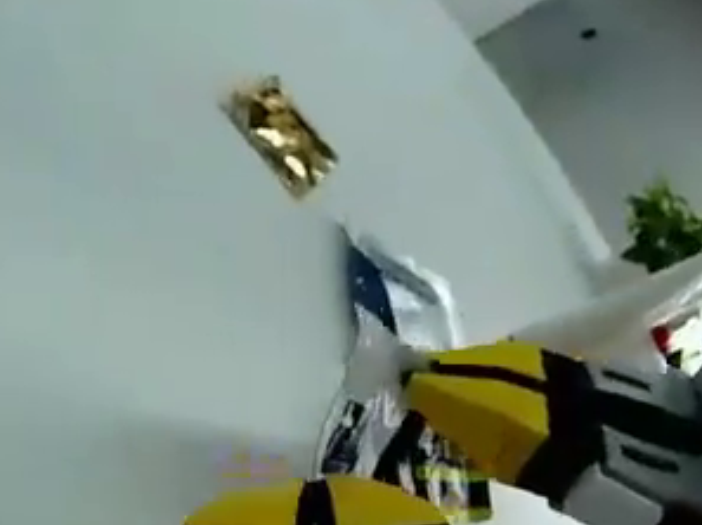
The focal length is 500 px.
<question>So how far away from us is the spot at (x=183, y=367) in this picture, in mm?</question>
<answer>155mm.</answer>
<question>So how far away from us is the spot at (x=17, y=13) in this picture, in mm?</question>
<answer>149mm.</answer>
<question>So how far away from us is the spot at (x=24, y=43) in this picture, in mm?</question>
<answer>148mm.</answer>
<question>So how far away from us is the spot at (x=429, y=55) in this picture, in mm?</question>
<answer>646mm.</answer>
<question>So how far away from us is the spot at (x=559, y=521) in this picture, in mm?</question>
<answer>360mm.</answer>
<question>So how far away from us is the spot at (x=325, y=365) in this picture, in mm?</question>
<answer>211mm.</answer>
